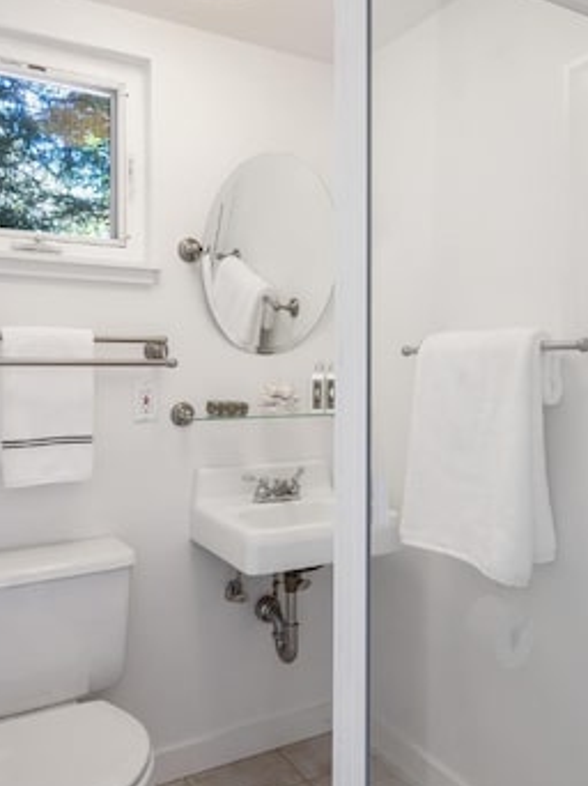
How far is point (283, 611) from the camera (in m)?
2.148
